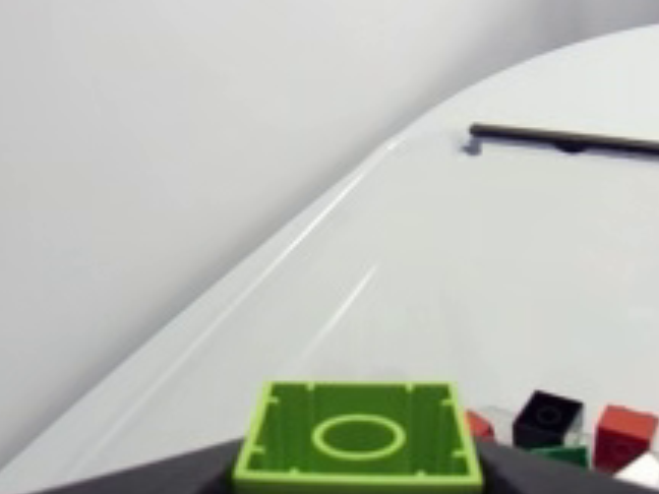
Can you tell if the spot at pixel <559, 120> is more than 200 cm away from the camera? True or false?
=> False.
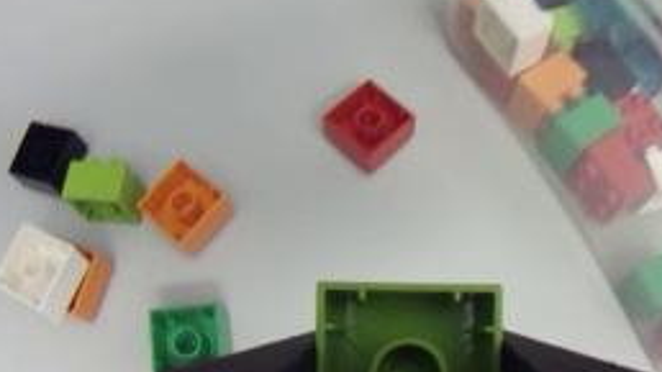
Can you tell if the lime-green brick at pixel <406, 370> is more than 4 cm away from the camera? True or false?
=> True.
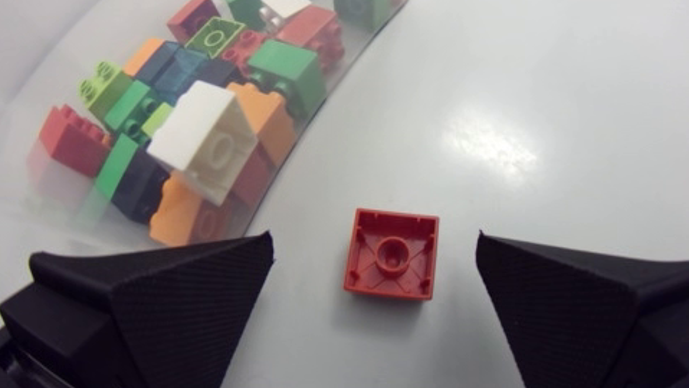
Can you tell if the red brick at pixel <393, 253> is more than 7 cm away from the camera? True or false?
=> True.
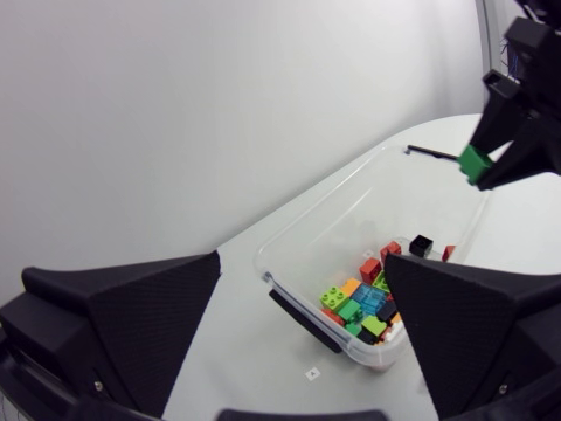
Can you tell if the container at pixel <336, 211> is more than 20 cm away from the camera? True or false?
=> True.
